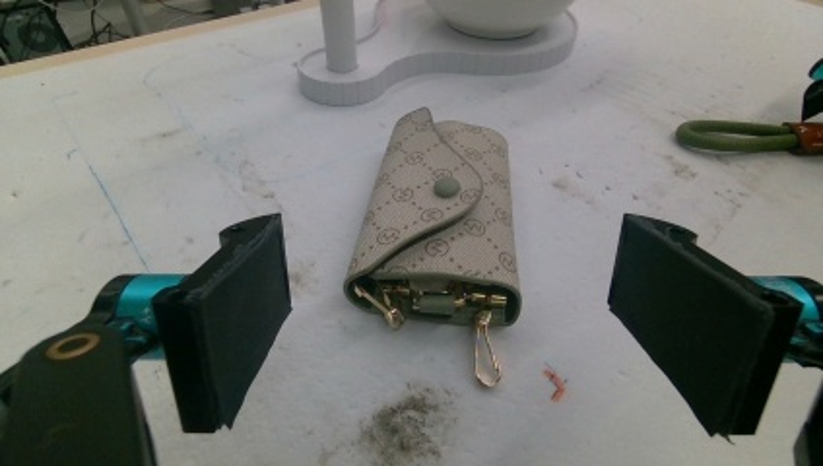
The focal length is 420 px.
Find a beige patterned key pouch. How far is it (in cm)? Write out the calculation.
Position in the image: (433, 268)
Edge pixels: (366, 218), (514, 265)
Apparent size = √((514 − 366)² + (265 − 218)²) = 155 px
Real size ≈ 5.9 cm
Depth = focal length × real size / apparent size = 420 × 5.9 / 155 = 16.0 cm
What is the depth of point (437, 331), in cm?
16.0
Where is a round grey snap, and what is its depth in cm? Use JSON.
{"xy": [447, 185], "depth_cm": 17.0}
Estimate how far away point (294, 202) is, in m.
0.206
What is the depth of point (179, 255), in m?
0.181
